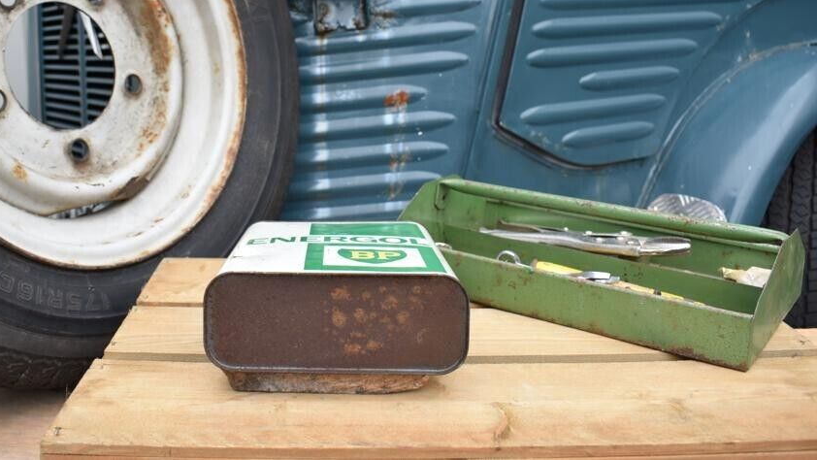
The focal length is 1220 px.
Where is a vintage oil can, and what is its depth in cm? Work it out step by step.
Position in the image: (336, 309)
Edge pixels: (203, 312), (468, 307)
Apparent span = sqrt((468 - 203)^2 + (312 - 307)^2) = 265 px
True span ≈ 21.6 cm
Depth = focal length * true span / apparent span = 1220 * 21.6 / 265 = 99.4 cm
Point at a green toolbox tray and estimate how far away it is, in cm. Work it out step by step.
Position in the image: (617, 309)
Edge pixels: (400, 216), (787, 309)
Apparent span = sqrt((787 - 400)^2 + (309 - 216)^2) = 398 px
True span ≈ 38.8 cm
Depth = focal length * true span / apparent span = 1220 * 38.8 / 398 = 118.9 cm
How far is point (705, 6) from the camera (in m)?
1.589
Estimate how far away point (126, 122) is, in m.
1.447
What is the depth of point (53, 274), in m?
1.253
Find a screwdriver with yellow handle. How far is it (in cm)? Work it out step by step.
Position in the image: (601, 279)
Edge pixels: (531, 262), (684, 298)
Apparent span = sqrt((684 - 531)^2 + (298 - 262)^2) = 157 px
True span ≈ 15.4 cm
Depth = focal length * true span / apparent span = 1220 * 15.4 / 157 = 119.7 cm
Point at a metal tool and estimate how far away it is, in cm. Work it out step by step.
Position in the image: (593, 241)
Edge pixels: (479, 230), (688, 248)
Apparent span = sqrt((688 - 479)^2 + (248 - 230)^2) = 210 px
True span ≈ 21.4 cm
Depth = focal length * true span / apparent span = 1220 * 21.4 / 210 = 124.3 cm
